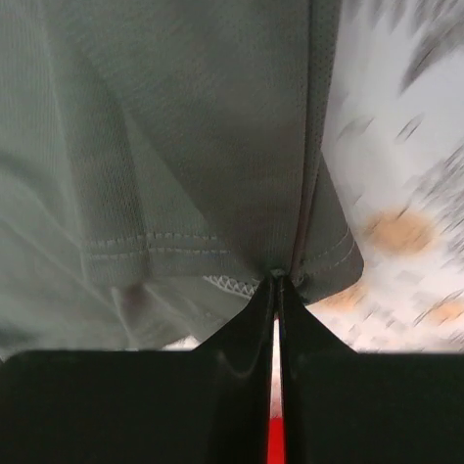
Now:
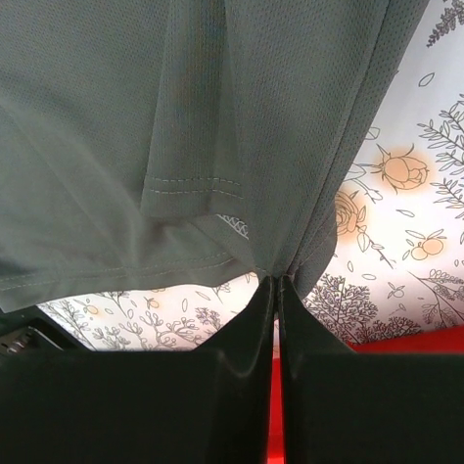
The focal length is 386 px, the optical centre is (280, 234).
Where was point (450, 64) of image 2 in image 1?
[440, 106]
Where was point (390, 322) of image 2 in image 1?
hidden
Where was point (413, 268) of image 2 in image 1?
[431, 331]
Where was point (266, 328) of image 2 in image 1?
on the gripper
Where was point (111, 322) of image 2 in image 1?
hidden
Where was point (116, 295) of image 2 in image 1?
hidden
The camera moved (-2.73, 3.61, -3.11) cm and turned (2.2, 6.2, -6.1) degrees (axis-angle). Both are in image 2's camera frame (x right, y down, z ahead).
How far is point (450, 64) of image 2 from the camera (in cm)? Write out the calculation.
In image 1: (440, 106)
Lens distortion: small
With the camera's turn undone = (440, 106) rotated by (-2.2, -6.2, 6.1) degrees = (403, 141)
Shift in y = 141 - 64 = 77 px
Pixels from centre = 141 - 234 = -93 px
Depth = (focal length * move down - pixels from centre * move ahead) / shift = (386 * 3.61 - (-93) * (-3.11)) / 77 = (1393.46 - 289.23) / 77 = 1104.23 / 77 = 14.3 cm
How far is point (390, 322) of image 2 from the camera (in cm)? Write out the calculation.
In image 1: hidden, so can't triangulate
Estimated depth: about 22.8 cm
